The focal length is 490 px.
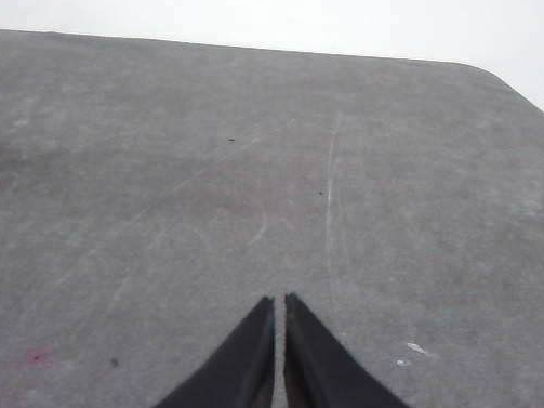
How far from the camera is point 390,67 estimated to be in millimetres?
680

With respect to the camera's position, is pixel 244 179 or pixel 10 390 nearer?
pixel 10 390

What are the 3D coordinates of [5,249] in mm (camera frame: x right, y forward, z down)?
(-161, 301, 27)

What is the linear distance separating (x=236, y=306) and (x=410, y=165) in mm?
241

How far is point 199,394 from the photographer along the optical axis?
80 mm

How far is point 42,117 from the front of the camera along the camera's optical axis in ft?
1.486

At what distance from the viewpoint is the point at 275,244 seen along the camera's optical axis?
1.083 feet

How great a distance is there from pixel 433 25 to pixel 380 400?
686 millimetres

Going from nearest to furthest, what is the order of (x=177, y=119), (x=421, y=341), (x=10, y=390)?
1. (x=10, y=390)
2. (x=421, y=341)
3. (x=177, y=119)

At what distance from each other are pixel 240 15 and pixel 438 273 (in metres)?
0.478

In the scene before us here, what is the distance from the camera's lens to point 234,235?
33.4 centimetres

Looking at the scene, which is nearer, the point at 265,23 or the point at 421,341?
the point at 421,341

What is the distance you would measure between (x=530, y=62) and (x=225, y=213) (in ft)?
1.871

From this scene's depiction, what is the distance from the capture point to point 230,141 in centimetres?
45.1

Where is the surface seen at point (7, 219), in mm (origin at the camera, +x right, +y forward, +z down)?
(-174, 326, 10)

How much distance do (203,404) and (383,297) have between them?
0.235 meters

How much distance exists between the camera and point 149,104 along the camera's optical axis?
0.499 m

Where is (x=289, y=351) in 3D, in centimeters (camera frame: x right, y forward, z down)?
(0.4, 10.2, 3.1)

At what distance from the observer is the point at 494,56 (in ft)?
2.275

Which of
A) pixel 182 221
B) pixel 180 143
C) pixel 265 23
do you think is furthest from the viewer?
pixel 265 23

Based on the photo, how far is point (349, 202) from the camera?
382 millimetres

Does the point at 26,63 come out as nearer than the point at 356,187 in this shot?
No

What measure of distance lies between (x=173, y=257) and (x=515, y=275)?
0.226m
